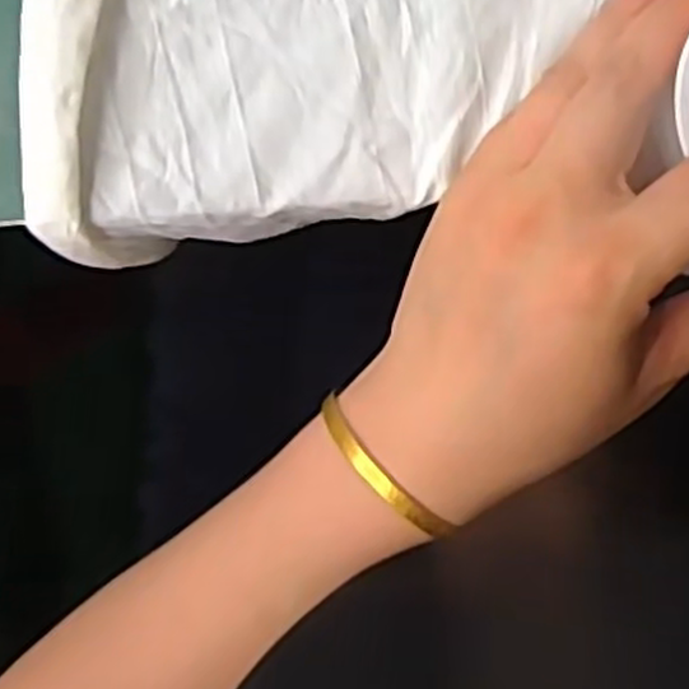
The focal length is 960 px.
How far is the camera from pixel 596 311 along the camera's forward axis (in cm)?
23.6

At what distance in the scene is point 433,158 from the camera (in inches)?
11.42

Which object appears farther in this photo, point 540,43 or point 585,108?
point 540,43

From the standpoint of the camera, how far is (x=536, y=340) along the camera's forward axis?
24.1 cm

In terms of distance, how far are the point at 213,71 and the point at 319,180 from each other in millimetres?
46

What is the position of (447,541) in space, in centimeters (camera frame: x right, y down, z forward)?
(3.0, 5.6, 27.9)

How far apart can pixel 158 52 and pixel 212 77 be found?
0.02 meters

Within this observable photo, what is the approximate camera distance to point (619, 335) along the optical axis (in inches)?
9.38

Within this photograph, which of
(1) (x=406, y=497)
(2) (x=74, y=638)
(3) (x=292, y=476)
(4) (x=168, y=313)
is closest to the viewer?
(1) (x=406, y=497)

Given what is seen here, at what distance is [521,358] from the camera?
0.24m

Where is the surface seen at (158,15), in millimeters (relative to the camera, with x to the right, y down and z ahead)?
(-56, -98, 283)

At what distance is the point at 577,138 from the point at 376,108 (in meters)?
0.07

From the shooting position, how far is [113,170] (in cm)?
29.4

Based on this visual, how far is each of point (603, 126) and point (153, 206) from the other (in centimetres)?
13.8

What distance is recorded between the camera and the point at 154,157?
11.56 inches

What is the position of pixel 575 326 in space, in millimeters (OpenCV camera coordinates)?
(58, -4, 238)

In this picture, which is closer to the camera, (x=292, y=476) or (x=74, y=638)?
(x=292, y=476)

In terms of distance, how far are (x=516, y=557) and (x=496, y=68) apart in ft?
0.47

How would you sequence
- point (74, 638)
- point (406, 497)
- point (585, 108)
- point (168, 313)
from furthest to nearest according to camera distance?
1. point (168, 313)
2. point (74, 638)
3. point (406, 497)
4. point (585, 108)

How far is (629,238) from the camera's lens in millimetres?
229

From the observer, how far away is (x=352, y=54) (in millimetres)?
284

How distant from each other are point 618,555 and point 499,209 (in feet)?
0.34

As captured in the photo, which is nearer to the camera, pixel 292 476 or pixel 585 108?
pixel 585 108
